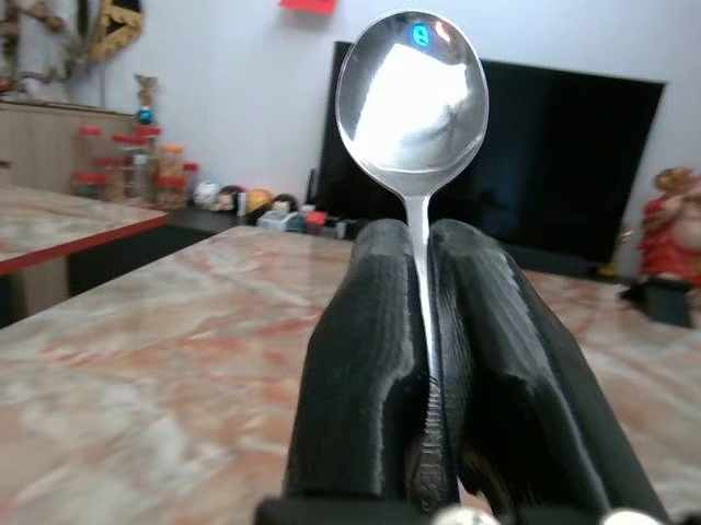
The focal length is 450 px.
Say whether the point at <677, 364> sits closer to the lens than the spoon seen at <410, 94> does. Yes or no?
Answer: No
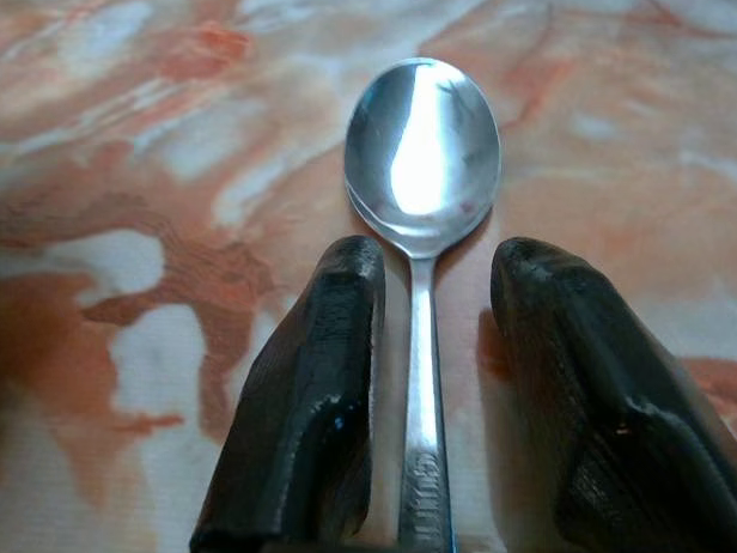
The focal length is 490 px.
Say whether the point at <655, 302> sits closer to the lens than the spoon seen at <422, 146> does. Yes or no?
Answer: Yes
